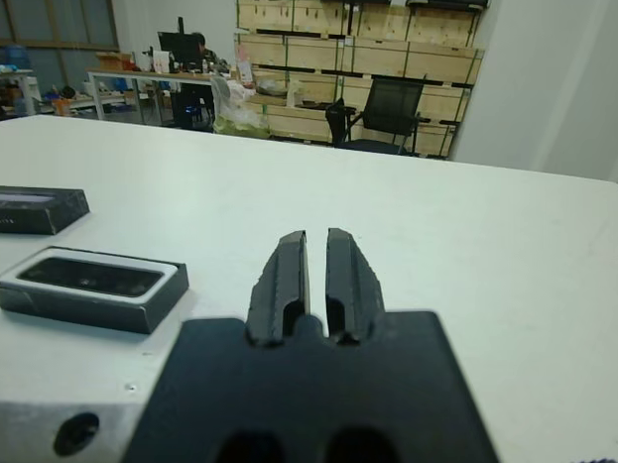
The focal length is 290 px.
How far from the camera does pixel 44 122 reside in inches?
28.31

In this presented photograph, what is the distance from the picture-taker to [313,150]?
65.4 cm

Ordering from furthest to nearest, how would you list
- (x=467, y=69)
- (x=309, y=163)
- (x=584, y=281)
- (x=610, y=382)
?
1. (x=467, y=69)
2. (x=309, y=163)
3. (x=584, y=281)
4. (x=610, y=382)

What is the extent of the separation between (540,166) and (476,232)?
2205 mm

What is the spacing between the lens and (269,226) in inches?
13.56

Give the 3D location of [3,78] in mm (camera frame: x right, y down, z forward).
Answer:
(-2683, -1345, 2588)

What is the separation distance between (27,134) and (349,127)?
1878 millimetres

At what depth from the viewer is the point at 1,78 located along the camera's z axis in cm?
259.5

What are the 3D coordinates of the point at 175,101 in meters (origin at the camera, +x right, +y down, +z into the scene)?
(-1.444, -1.399, 3.302)

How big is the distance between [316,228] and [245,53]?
9.444 ft

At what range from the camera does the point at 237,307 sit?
228 millimetres

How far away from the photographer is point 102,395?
16.4cm

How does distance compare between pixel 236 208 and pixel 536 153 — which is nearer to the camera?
pixel 236 208

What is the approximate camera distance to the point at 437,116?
98.47 inches

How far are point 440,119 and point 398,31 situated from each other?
32.61 inches

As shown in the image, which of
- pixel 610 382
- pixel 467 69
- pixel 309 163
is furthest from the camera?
pixel 467 69

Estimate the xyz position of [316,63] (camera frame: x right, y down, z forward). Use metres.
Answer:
(0.069, -1.417, 2.583)

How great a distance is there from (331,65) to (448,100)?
3.321ft

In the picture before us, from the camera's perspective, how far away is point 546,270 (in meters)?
0.295

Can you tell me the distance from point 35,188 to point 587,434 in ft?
1.731

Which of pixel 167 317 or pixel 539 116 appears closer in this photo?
pixel 167 317

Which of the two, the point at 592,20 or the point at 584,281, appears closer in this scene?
the point at 584,281

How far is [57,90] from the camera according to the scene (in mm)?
3458
